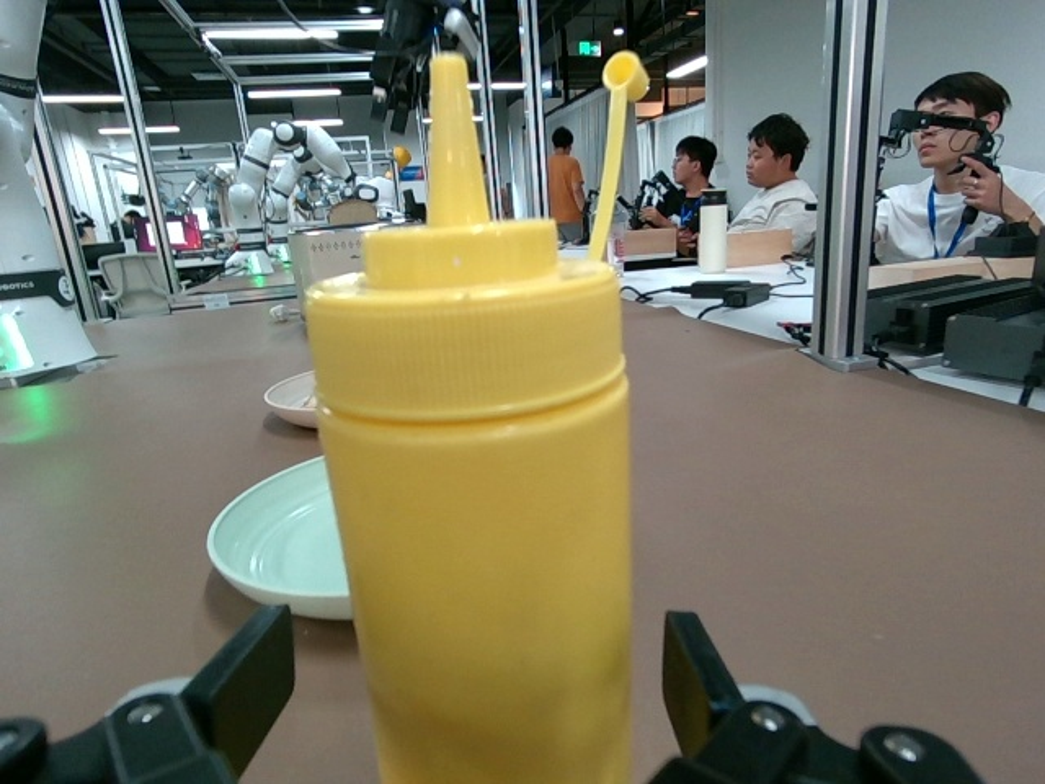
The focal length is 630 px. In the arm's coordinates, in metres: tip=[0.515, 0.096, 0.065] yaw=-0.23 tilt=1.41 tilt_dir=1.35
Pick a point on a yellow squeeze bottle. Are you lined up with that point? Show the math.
Yellow squeeze bottle: at (475, 492)
Going straight down, the gripper lands at: (484, 624)
Offset right in the image ≈ 0.007 m
Offset up in the image ≈ -0.043 m (as if seen from straight overhead; perspective puts the point's pixel above the landing spot)
Image right, in the arm's axes = (cos(yaw), sin(yaw)) = (cos(-0.23), sin(-0.23)) = (0.974, -0.228)
Image up, in the arm's axes = (-sin(yaw), cos(yaw)) = (0.228, 0.974)
Move = offset right × image right + offset up × image up = 0.007 × (0.974, -0.228) + (-0.043) × (0.228, 0.974) = (-0.003, -0.043) m
Goal = tip + move = (0.515, 0.096) + (-0.003, -0.043) = (0.512, 0.053) m
Distance to move = √((-0.003)² + (-0.043)²) = 0.043 m
Lined up (within 0.02 m)? 0.043 ≥ 0.02, so no
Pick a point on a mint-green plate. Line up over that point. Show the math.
Mint-green plate: at (280, 541)
Going straight down, the gripper lands at: (484, 624)
Offset right in the image ≈ -0.132 m
Offset up in the image ≈ 0.181 m
Image right, in the arm's axes = (cos(yaw), sin(yaw)) = (cos(-0.23), sin(-0.23)) = (0.974, -0.228)
Image up, in the arm's axes = (-sin(yaw), cos(yaw)) = (0.228, 0.974)
Move = offset right × image right + offset up × image up = -0.132 × (0.974, -0.228) + 0.181 × (0.228, 0.974) = (-0.087, 0.206) m
Goal = tip + move = (0.515, 0.096) + (-0.087, 0.206) = (0.428, 0.302) m
Distance to move = √((-0.087)² + 0.206²) = 0.224 m
Lined up to begin with (within 0.02 m)? 0.224 ≥ 0.02, so no
